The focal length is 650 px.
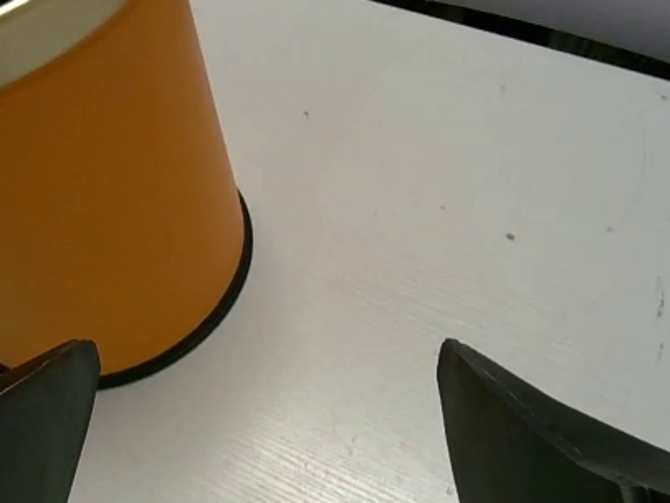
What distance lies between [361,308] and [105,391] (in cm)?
18.7

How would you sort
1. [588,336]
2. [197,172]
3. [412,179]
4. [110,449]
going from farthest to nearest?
[412,179]
[588,336]
[110,449]
[197,172]

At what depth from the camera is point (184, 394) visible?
0.428 meters

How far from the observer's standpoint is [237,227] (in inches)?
18.21

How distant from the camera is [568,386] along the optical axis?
16.67 inches

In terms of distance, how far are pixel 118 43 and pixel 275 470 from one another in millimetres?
262

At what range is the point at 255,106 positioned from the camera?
22.91 inches

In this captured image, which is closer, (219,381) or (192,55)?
(192,55)

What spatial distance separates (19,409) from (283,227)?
0.403 meters

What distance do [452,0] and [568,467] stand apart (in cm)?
65.5

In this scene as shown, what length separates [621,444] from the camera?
9.0 centimetres

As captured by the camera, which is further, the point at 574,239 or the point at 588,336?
the point at 574,239

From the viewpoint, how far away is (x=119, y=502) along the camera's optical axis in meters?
0.387

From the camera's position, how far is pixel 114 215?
32.6 centimetres

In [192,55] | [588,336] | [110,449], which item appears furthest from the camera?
[588,336]

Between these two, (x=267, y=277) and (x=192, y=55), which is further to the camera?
(x=267, y=277)

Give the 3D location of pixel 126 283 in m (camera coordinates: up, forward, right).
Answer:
(-0.019, 0.364, -0.119)

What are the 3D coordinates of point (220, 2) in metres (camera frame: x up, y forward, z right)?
(0.256, 0.672, -0.118)

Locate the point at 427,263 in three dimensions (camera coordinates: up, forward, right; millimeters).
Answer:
(-10, 481, 67)

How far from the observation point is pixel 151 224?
1.149ft

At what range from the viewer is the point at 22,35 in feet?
0.781

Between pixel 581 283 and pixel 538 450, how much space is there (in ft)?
1.322

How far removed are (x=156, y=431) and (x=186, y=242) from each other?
0.423ft
